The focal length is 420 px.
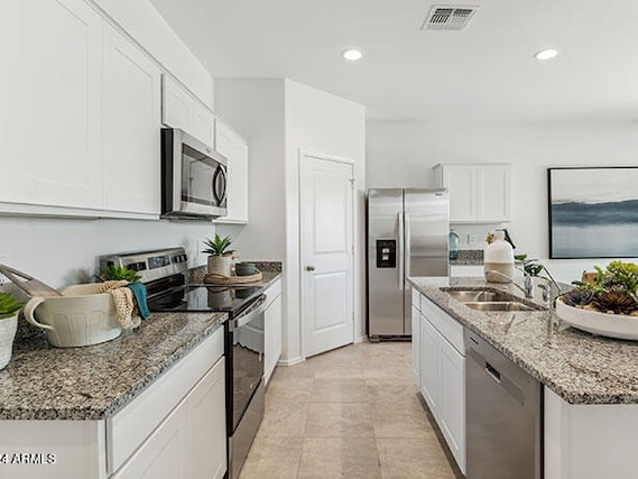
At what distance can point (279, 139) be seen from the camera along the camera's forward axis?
389 cm

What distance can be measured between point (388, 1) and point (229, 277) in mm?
2072

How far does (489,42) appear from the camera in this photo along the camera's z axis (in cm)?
311

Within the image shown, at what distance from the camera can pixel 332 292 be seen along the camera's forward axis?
4338 mm

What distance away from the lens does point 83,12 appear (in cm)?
143

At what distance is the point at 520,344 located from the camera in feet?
4.57

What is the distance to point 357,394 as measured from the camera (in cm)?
321

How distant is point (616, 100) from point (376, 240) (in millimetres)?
3074

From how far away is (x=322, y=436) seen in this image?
8.42 feet

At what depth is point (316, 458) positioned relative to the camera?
92.0 inches

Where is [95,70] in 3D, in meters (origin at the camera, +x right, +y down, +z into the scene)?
(-0.79, -0.60, 1.51)

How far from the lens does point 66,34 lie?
52.9 inches

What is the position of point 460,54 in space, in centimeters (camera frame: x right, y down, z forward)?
(114, -150, 334)

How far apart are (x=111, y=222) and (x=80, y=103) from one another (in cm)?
93

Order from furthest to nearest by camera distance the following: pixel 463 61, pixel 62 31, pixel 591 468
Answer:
pixel 463 61, pixel 62 31, pixel 591 468

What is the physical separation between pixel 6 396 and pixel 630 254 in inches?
255

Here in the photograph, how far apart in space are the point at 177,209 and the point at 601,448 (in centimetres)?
191

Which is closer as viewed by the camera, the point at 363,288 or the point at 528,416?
the point at 528,416

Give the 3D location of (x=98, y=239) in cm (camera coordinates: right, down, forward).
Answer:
(-109, 0, 210)

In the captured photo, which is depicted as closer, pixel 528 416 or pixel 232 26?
pixel 528 416

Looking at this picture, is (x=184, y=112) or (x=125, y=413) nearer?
(x=125, y=413)

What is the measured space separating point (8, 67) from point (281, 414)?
8.15 ft

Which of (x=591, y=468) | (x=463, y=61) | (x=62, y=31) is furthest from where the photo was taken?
(x=463, y=61)
